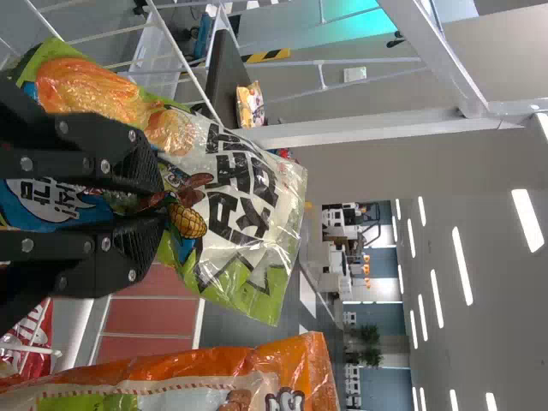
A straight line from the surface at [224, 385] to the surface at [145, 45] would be 77.9 inches long.
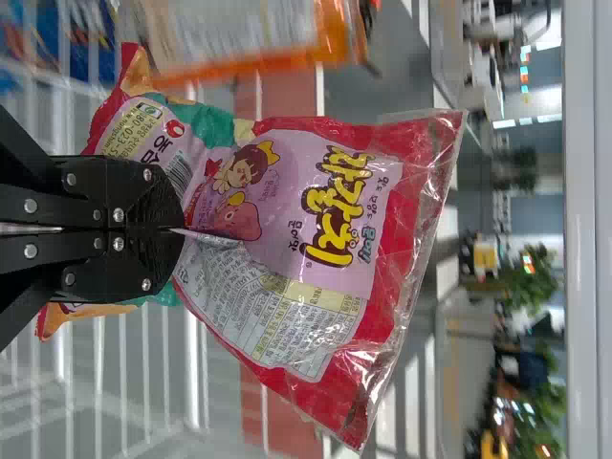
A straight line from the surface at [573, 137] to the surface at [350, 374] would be 8.3 inches long.
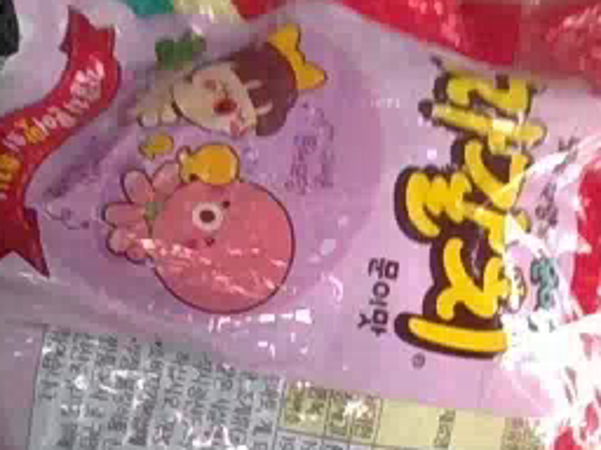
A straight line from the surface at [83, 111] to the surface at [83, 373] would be 2.0 inches long.
